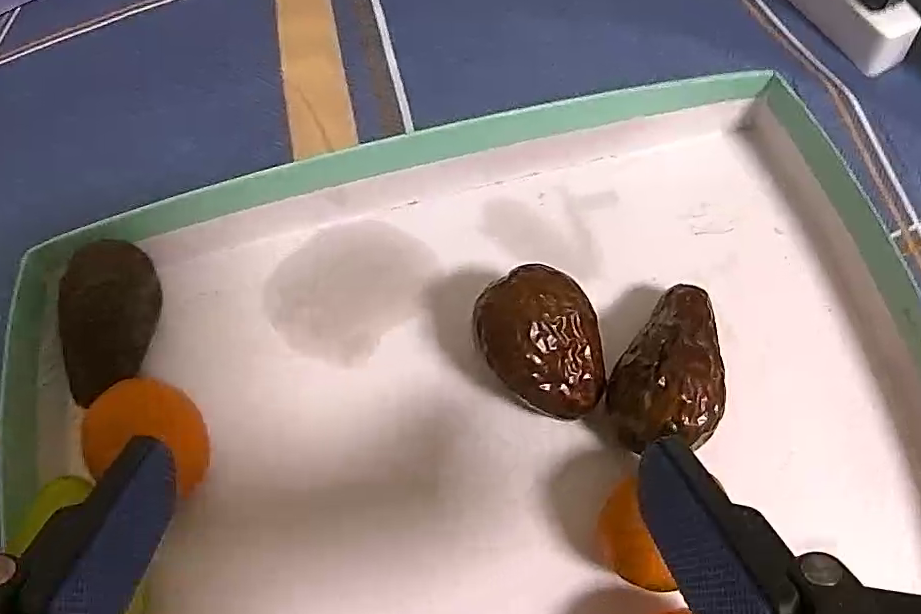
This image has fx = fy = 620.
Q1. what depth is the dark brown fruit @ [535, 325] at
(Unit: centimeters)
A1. approximately 16.0 centimeters

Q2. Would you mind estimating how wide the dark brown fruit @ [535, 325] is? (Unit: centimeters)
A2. approximately 3.2 centimeters

